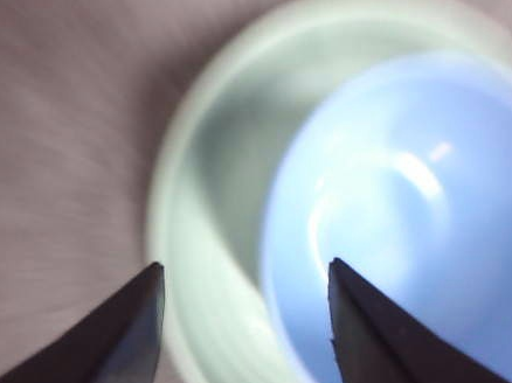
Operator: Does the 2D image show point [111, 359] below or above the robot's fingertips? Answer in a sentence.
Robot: Point [111, 359] appears below the robot's fingertips in the 2D image.
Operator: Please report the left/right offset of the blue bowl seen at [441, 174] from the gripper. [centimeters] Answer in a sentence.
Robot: Centering the tool tip on the blue bowl calls for a sideways translation of 8.7 cm right.
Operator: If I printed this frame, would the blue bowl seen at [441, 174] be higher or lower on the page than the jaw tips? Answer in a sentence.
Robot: In the frame, the blue bowl seen at [441, 174] appears higher than the jaw tips.
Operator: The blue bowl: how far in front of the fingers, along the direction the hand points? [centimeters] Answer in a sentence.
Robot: Looking down the gripper's axis, the fingertips are behind the blue bowl by 12.0 cm.
